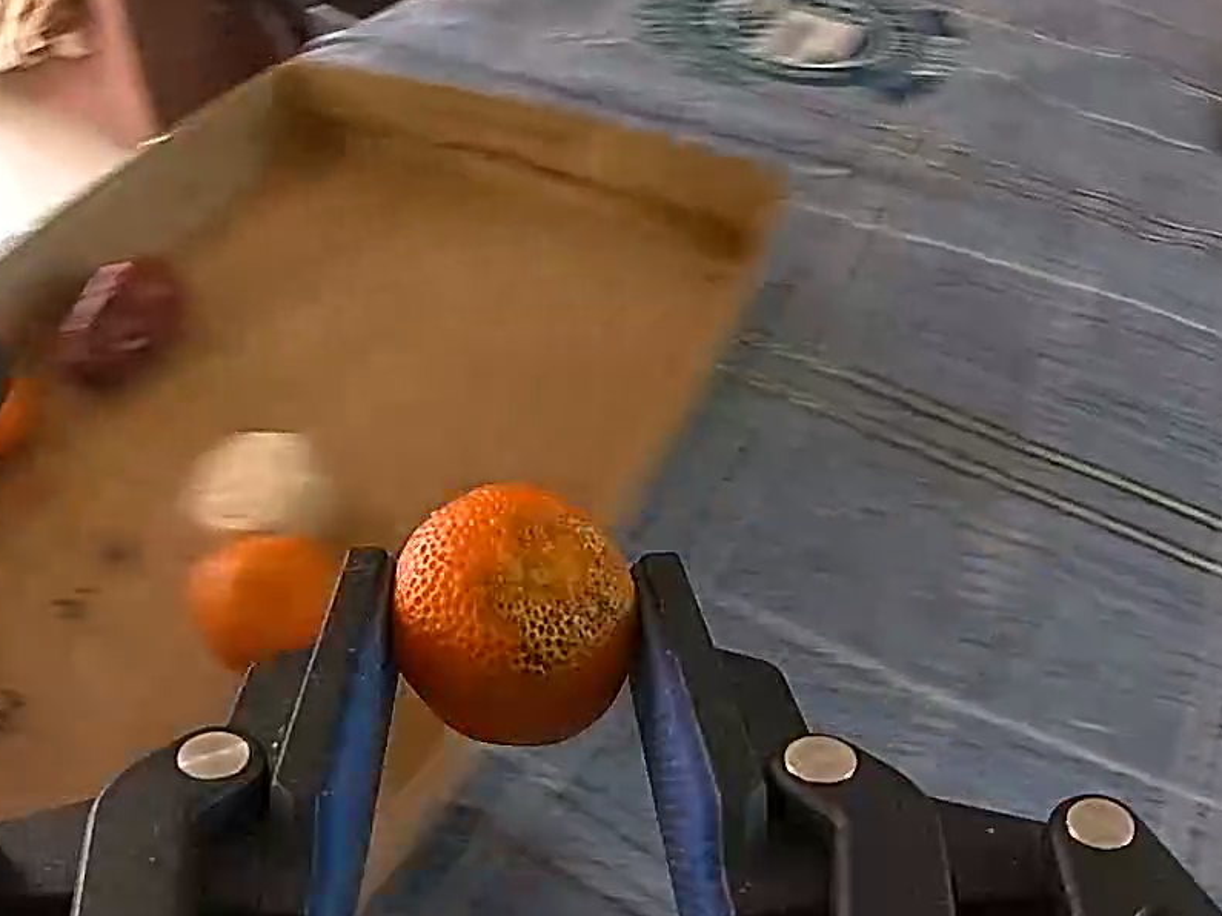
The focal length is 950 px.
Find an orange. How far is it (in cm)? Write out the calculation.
Location: (514, 618)
Edge pixels: (394, 614), (637, 614)
Apparent span = 637 - 394 = 243 px
Real span ≈ 2.8 cm
Distance from the camera = focal length * real span / apparent span = 950 * 2.8 / 243 = 10.9 cm
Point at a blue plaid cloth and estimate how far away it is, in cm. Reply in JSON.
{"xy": [1055, 380], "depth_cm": 25.8}
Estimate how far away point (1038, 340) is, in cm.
27.0
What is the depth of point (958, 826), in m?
0.070
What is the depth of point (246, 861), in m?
0.067
